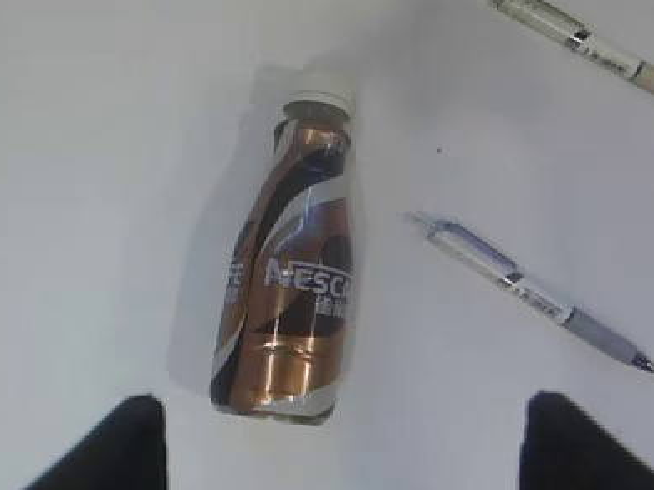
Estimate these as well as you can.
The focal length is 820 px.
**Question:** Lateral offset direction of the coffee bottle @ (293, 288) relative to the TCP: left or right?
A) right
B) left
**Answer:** B

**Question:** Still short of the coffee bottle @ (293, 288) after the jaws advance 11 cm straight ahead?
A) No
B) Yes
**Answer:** B

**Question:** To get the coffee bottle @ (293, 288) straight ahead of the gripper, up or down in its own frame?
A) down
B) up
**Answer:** A

